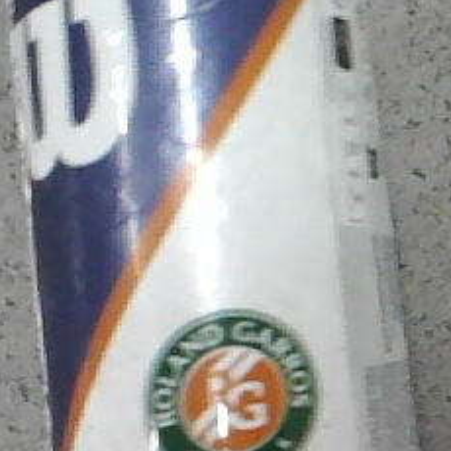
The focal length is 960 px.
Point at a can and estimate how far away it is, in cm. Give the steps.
Location: (197, 106)
Edges: (41, 334), (397, 292)
Apparent size = √((397 - 41)² + (334 - 292)²) = 358 px
True size ≈ 5.4 cm
Depth = focal length · true size / apparent size = 960 · 5.4 / 358 = 14.5 cm
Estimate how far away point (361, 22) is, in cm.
15.0
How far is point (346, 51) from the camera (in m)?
0.145
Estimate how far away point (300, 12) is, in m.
0.141
